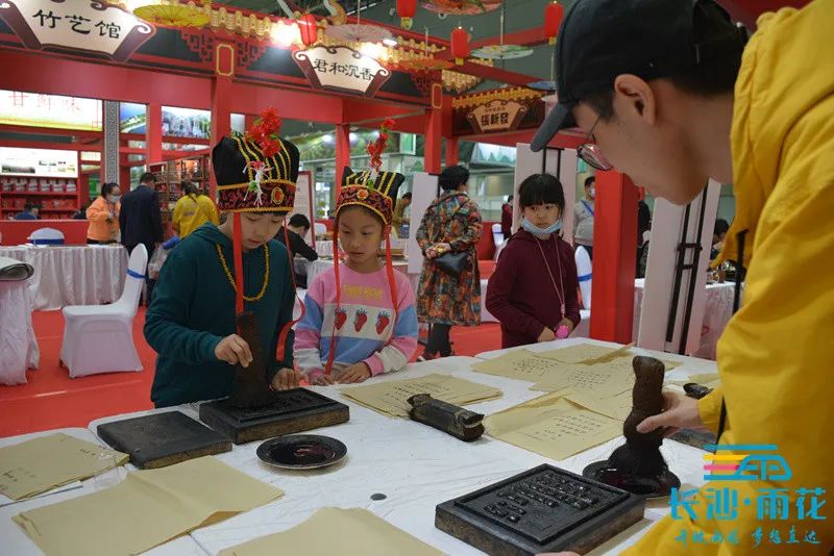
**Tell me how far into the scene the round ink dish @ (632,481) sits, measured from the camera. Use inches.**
about 72.2 inches

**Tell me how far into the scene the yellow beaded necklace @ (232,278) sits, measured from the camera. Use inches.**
about 96.7 inches

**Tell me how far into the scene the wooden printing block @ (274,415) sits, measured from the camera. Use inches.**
about 81.8 inches

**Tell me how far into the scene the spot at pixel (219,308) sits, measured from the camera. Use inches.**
about 95.9 inches

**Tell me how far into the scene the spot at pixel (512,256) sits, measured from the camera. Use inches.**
about 138.5 inches

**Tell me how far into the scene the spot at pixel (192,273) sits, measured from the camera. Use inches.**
about 93.9 inches

